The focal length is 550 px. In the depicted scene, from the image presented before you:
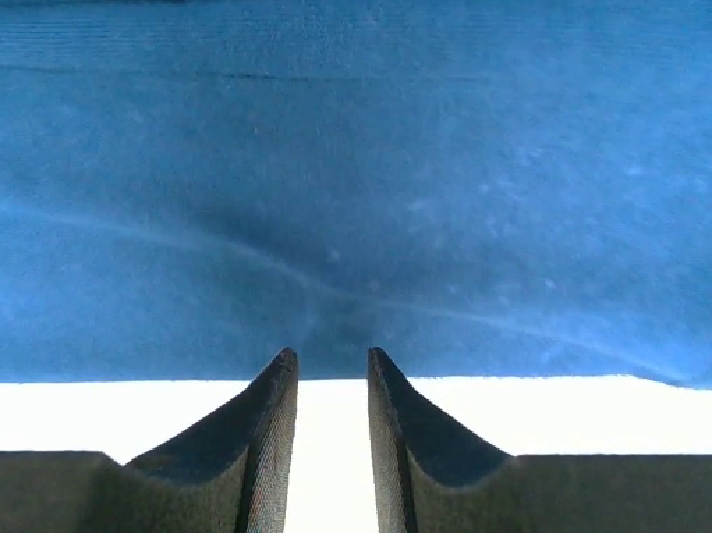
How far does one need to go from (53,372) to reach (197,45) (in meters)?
0.104

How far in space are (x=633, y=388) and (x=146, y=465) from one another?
0.167 metres

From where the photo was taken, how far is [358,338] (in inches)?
5.95

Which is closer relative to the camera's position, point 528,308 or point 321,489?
point 528,308

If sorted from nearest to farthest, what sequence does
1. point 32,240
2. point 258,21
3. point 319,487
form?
point 258,21, point 32,240, point 319,487

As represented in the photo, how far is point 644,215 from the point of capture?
12.9cm

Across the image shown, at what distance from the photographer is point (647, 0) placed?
102 millimetres

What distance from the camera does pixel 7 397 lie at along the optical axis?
0.170 m

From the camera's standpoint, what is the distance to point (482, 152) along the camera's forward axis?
0.118 metres

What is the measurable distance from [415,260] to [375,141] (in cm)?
3.2

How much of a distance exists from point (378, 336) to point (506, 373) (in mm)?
44

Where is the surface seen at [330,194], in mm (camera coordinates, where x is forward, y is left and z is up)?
(120, 6, 16)

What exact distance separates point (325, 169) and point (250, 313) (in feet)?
0.152

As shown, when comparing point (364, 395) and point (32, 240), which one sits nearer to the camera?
point (32, 240)

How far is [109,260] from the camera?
0.421ft

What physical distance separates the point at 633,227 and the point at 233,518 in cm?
11.2

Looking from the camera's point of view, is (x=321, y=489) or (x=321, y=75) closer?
(x=321, y=75)

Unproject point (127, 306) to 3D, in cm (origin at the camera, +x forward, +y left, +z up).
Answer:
(13.7, 5.8, -1.0)

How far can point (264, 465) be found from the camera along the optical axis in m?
0.085

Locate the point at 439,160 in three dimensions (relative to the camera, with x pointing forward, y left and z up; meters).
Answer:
(0.118, -0.018, 0.022)

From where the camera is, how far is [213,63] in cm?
10.2

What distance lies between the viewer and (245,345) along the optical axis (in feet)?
0.485

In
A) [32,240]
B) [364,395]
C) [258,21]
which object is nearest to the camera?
[258,21]
